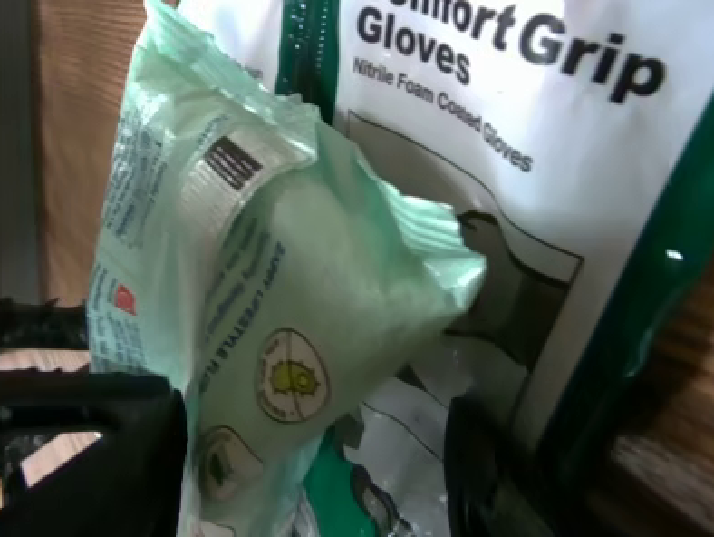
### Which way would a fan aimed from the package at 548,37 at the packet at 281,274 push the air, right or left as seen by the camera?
left

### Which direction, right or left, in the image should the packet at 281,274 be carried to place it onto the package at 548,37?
right

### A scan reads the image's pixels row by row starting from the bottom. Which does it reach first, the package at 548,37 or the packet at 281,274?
the packet

